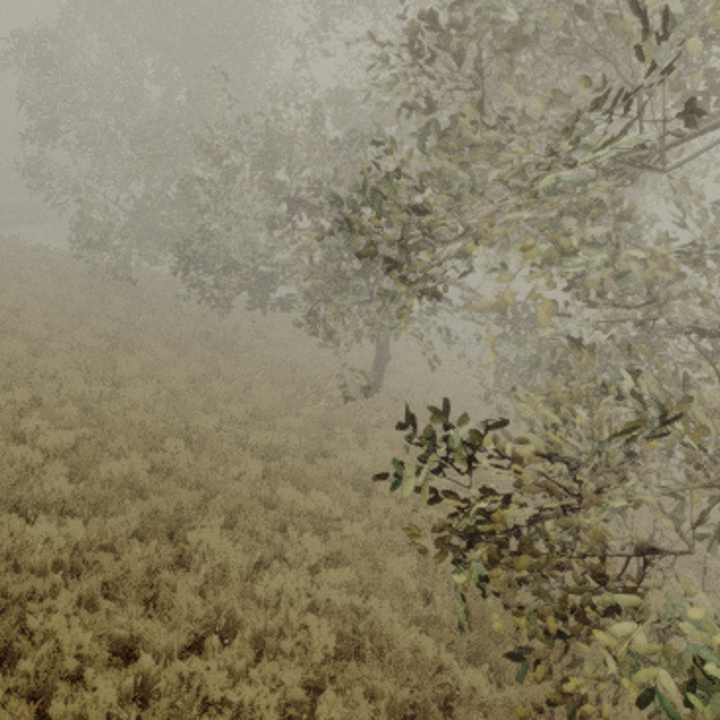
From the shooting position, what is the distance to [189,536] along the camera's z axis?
8.25m

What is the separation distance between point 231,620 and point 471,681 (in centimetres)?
256

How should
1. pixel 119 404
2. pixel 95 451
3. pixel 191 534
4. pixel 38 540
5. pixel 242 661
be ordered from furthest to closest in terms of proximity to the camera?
pixel 119 404
pixel 95 451
pixel 191 534
pixel 38 540
pixel 242 661

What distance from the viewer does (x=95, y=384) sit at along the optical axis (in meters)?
13.2

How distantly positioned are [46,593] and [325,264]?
30.6ft

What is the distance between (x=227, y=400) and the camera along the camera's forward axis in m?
15.3

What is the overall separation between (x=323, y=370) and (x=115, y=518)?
1241 cm

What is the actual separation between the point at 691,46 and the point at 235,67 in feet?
91.0

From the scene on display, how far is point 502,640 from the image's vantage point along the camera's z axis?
849 cm

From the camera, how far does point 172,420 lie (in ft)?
40.8

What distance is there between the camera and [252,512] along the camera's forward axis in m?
9.59

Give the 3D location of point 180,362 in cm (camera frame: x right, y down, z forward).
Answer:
(-472, 4, 1600)

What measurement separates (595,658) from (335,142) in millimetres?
10699

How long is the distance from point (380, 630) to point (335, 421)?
7.34 m

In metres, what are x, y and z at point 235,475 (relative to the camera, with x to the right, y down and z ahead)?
(-2.16, 1.87, 10.77)

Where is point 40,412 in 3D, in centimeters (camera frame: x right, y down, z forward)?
(-545, 89, 1022)

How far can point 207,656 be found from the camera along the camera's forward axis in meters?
6.55

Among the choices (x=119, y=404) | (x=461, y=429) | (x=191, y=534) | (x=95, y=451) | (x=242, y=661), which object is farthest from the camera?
(x=119, y=404)

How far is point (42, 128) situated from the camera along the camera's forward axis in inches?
940

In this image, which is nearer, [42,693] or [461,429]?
[461,429]

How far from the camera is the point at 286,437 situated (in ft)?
41.8

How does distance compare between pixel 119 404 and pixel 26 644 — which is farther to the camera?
pixel 119 404

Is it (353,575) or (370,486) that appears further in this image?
(370,486)
